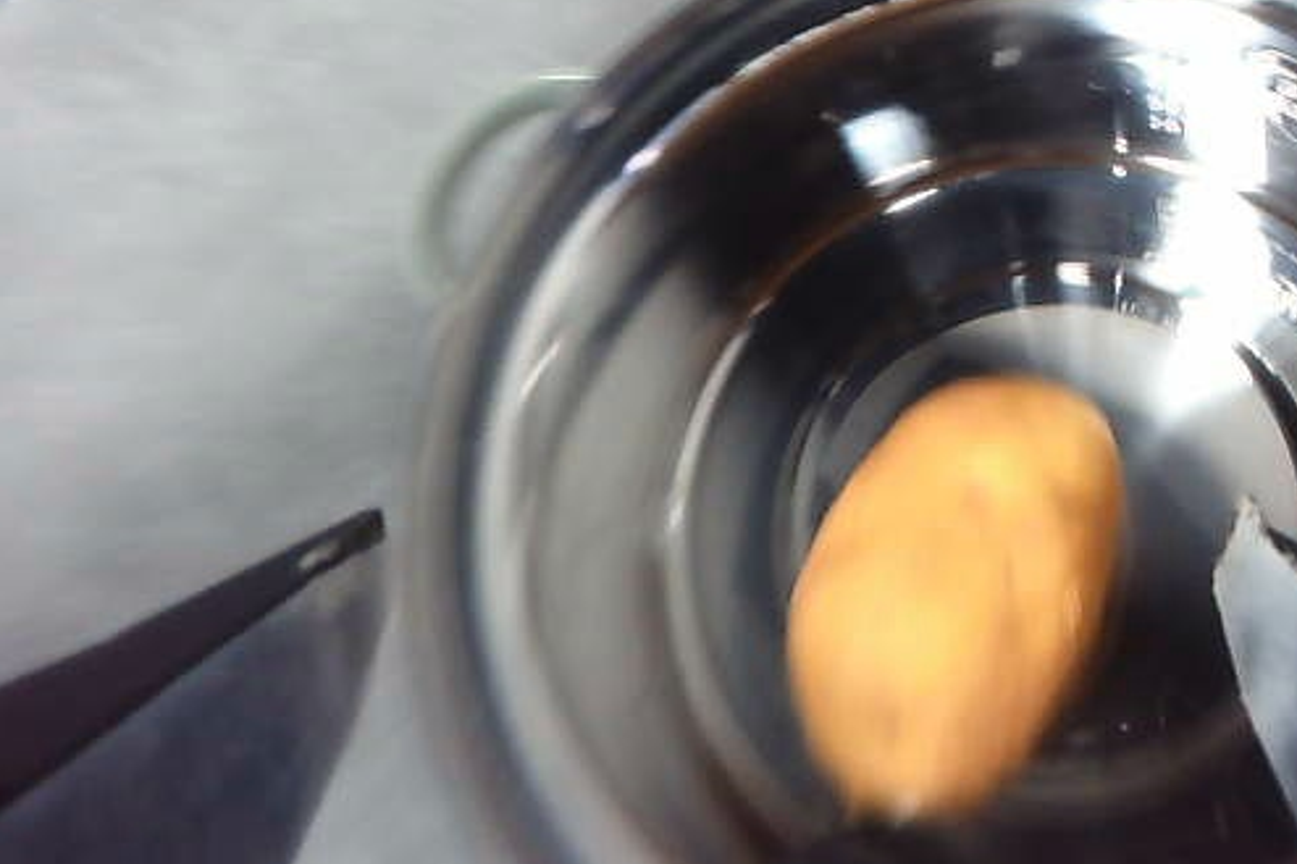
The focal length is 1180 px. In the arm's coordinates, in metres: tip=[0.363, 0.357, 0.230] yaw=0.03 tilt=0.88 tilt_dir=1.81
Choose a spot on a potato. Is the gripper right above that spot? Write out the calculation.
Potato: at (956, 581)
Spot straight below the gripper: (937, 699)
Error right in the image: about 0.006 m
Error up in the image: about 0.022 m
Image right, in the arm's axes = (cos(yaw), sin(yaw)) = (cos(0.03), sin(0.03)) = (1.000, 0.030)
Image up, in the arm's axes = (-sin(yaw), cos(yaw)) = (-0.030, 1.000)
Move = error right * image right + error up * image up = 0.006 * (1.000, 0.030) + 0.022 * (-0.030, 1.000) = (0.005, 0.022) m
Target = tip + move = (0.363, 0.357) + (0.005, 0.022) = (0.368, 0.379) m
Length of the move = sqrt(0.005^2 + 0.022^2) = 0.023 m
Lined up (within 0.02 m)? 0.023 >= 0.02, so no
